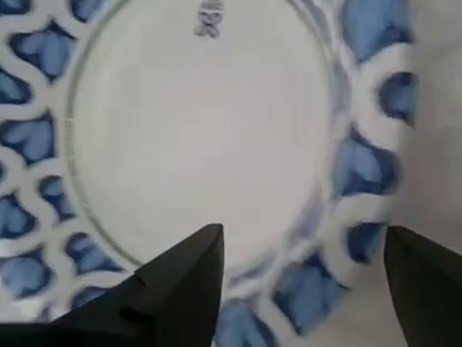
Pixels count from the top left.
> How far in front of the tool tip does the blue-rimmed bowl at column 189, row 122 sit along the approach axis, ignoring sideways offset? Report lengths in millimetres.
The approach depth from the fingertips to the blue-rimmed bowl at column 189, row 122 is about 63 millimetres.
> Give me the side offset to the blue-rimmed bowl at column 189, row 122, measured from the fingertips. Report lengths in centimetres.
Laterally, the blue-rimmed bowl at column 189, row 122 lies away from the gripper tips by 4.2 centimetres to the left.
